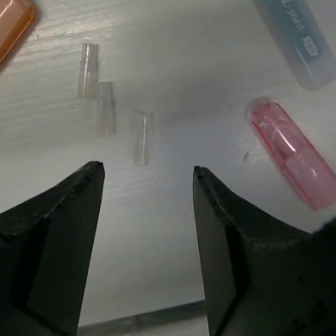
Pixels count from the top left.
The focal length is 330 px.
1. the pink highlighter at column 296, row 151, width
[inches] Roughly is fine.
1 in
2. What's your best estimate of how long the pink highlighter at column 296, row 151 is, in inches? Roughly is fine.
3 in
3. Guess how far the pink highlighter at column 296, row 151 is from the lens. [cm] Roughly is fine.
21 cm
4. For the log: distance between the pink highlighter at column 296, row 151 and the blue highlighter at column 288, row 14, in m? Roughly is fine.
0.08 m
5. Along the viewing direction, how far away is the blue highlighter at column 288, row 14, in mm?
187 mm
